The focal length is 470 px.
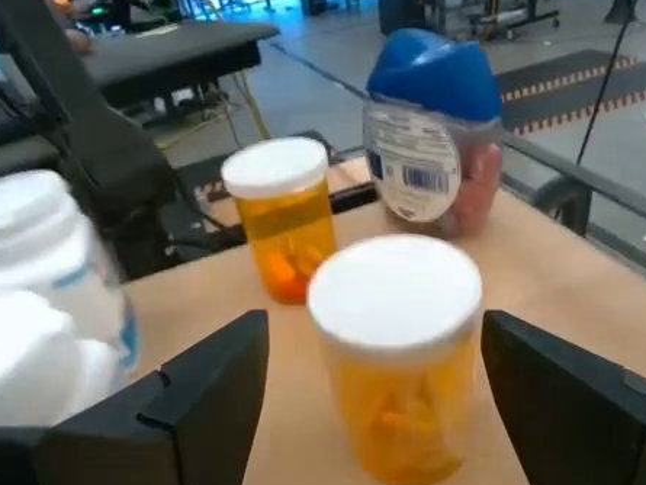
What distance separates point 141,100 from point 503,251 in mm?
762

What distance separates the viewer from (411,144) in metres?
0.225

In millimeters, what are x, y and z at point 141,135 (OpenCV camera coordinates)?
(-167, -98, 438)

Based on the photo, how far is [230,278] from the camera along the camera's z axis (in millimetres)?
257

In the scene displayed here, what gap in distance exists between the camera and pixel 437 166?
0.726ft

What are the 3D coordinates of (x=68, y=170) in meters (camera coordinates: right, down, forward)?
(-0.222, -0.063, 0.416)

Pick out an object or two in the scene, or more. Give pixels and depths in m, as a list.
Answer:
- white-capped orange bottle (394, 362): 0.114 m

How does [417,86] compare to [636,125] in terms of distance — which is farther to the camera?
[636,125]

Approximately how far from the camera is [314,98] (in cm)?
366.4

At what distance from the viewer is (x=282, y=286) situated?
22.4cm

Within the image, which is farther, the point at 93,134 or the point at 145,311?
the point at 93,134

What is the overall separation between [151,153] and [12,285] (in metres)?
0.290

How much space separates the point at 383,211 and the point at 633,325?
0.139 meters

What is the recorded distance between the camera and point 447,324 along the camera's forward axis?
0.114 meters

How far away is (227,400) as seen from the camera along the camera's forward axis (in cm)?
7.7

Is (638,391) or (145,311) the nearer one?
(638,391)

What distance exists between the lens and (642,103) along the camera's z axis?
274.8 cm

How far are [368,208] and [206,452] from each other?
0.747 ft
